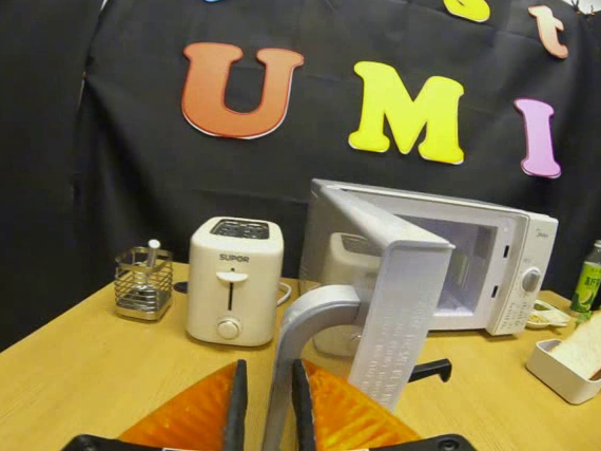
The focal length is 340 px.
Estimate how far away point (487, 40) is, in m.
0.788
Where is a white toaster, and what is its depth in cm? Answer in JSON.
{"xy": [234, 244], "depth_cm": 40.1}
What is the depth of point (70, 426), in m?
0.195
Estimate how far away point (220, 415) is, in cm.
9.3
